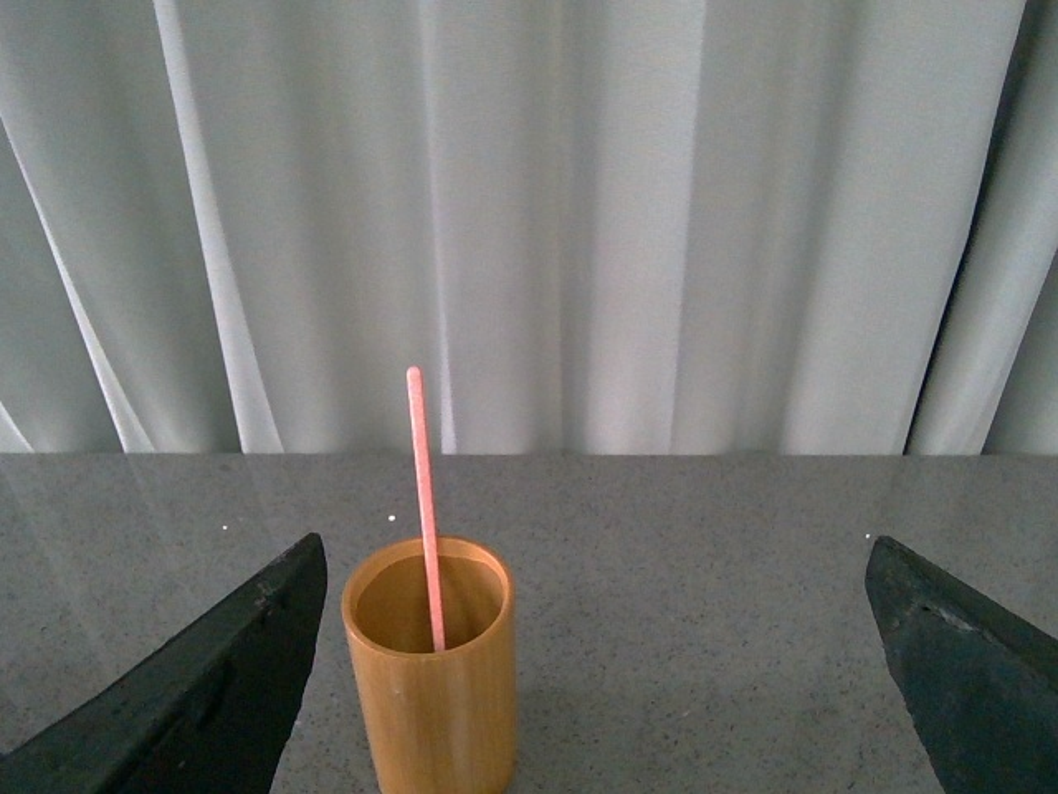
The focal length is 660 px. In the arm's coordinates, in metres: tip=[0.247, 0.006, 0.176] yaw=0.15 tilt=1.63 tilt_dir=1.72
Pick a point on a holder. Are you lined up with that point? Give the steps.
Holder: pixel (432, 679)
Where the gripper would land if lowered vertically: below the picture
Offset right in the picture ≈ -0.054 m
Offset up in the picture ≈ 0.119 m
Picture right, in the arm's axes = (cos(yaw), sin(yaw)) = (cos(0.15), sin(0.15)) = (0.989, 0.149)
Picture up, in the arm's axes = (-sin(yaw), cos(yaw)) = (-0.149, 0.989)
Move = offset right × picture right + offset up × picture up = -0.054 × (0.989, 0.149) + 0.119 × (-0.149, 0.989) = (-0.071, 0.110) m
New position = tip + move = (0.247, 0.006) + (-0.071, 0.110) = (0.176, 0.116) m
Distance to move = √((-0.071)² + 0.110²) = 0.131 m
Lined up (within 0.02 m)? 0.131 ≥ 0.02, so no
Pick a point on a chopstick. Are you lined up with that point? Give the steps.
Chopstick: pixel (425, 498)
Where the gripper would land if lowered vertically: below the picture
Offset right in the picture ≈ -0.062 m
Offset up in the picture ≈ 0.190 m
Picture right, in the arm's axes = (cos(yaw), sin(yaw)) = (cos(0.15), sin(0.15)) = (0.989, 0.149)
Picture up, in the arm's axes = (-sin(yaw), cos(yaw)) = (-0.149, 0.989)
Move = offset right × picture right + offset up × picture up = -0.062 × (0.989, 0.149) + 0.190 × (-0.149, 0.989) = (-0.090, 0.179) m
New position = tip + move = (0.247, 0.006) + (-0.090, 0.179) = (0.157, 0.185) m
Distance to move = √((-0.090)² + 0.179²) = 0.200 m
Lined up (within 0.02 m)? 0.200 ≥ 0.02, so no
